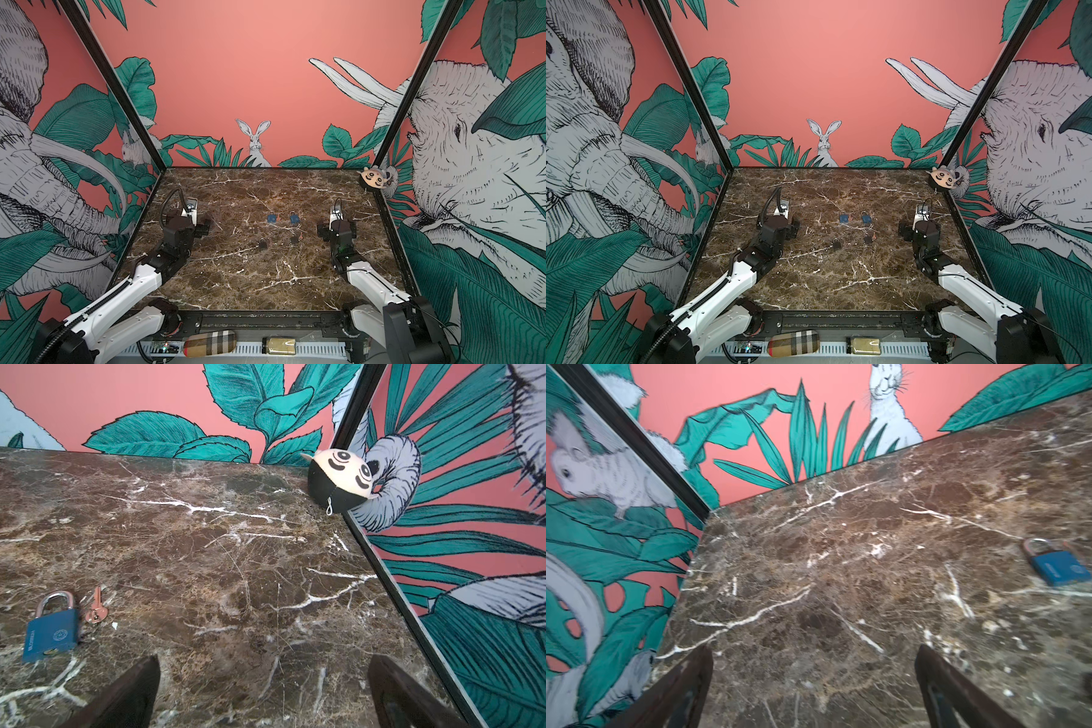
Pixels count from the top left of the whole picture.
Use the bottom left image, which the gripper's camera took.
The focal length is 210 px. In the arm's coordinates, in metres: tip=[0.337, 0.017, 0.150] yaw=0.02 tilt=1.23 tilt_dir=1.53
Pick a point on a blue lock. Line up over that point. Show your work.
Blue lock: pixel (51, 635)
Spot straight below the gripper: (235, 716)
Error right in the picture ~ -0.177 m
Error up in the picture ~ 0.054 m
Picture right, in the arm's axes = (cos(yaw), sin(yaw)) = (cos(0.02), sin(0.02)) = (1.000, 0.020)
Picture up, in the arm's axes = (-sin(yaw), cos(yaw)) = (-0.020, 1.000)
Move = error right * picture right + error up * picture up = -0.177 * (1.000, 0.020) + 0.054 * (-0.020, 1.000) = (-0.178, 0.050) m
Target = tip + move = (0.337, 0.017) + (-0.178, 0.050) = (0.159, 0.067) m
Length of the move = sqrt((-0.178)**2 + 0.050**2) = 0.185 m
Lined up before the move (within 0.02 m)? 0.185 >= 0.02, so no
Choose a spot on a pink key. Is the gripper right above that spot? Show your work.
Pink key: pixel (95, 609)
Spot straight below the gripper: (235, 716)
Error right in the picture ~ -0.158 m
Error up in the picture ~ 0.085 m
Picture right, in the arm's axes = (cos(yaw), sin(yaw)) = (cos(0.02), sin(0.02)) = (1.000, 0.020)
Picture up, in the arm's axes = (-sin(yaw), cos(yaw)) = (-0.020, 1.000)
Move = error right * picture right + error up * picture up = -0.158 * (1.000, 0.020) + 0.085 * (-0.020, 1.000) = (-0.160, 0.082) m
Target = tip + move = (0.337, 0.017) + (-0.160, 0.082) = (0.177, 0.099) m
Length of the move = sqrt((-0.160)**2 + 0.082**2) = 0.180 m
Lined up (within 0.02 m)? 0.180 >= 0.02, so no
